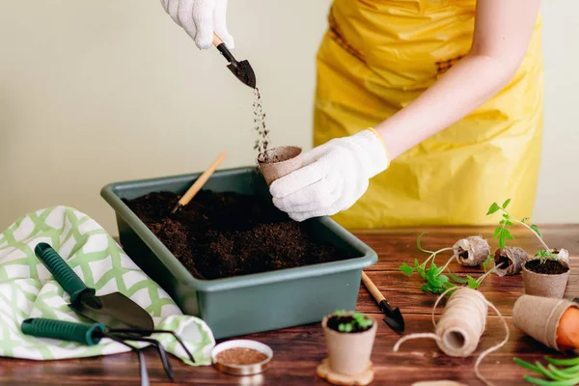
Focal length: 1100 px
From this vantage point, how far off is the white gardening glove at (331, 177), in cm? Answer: About 155.5 centimetres from the camera.
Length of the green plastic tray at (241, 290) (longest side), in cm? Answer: 34.5 centimetres.
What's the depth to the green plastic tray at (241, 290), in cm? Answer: Close to 133.8 centimetres.
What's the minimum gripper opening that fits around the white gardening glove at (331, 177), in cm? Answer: I'd put it at 9.8 centimetres.
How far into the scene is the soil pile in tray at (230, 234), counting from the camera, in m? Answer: Estimated at 1.515 metres.
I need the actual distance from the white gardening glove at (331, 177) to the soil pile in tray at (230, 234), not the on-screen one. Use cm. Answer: About 16.7 centimetres apart.
